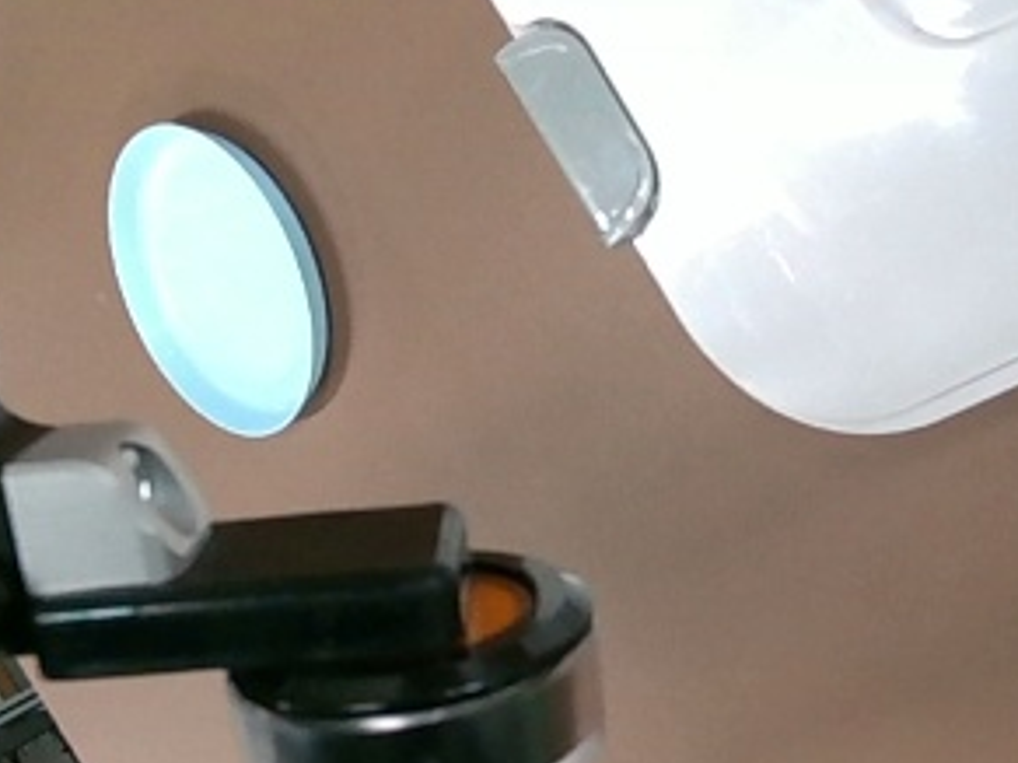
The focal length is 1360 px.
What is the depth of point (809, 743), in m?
0.642
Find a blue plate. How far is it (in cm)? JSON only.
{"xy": [218, 267], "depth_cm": 78.5}
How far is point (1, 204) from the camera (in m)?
0.936
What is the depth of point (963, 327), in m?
0.339
